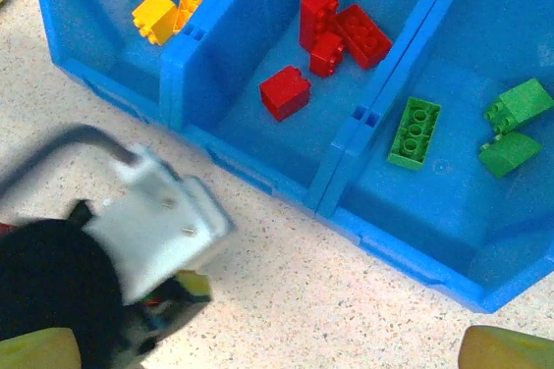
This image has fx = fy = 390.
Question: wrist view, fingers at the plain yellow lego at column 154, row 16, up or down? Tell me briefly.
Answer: Move up in the image.

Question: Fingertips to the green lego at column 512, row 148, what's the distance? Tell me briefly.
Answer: Around 0.339 m, I'd say.

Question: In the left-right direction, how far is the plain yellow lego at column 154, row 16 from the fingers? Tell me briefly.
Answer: Maybe 0.119 m to the left.

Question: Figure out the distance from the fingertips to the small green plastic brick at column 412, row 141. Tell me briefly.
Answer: 0.307 m.

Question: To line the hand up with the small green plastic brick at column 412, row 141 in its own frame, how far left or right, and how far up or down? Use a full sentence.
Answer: The gripper should go 0.135 m to the right and 0.032 m down.

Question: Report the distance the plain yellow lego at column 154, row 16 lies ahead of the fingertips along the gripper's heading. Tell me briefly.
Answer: It's 0.391 m.

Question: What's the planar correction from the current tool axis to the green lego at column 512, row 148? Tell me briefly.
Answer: You'd move 0.219 m to the right and 0.033 m down.

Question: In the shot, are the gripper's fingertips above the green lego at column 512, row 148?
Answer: No.

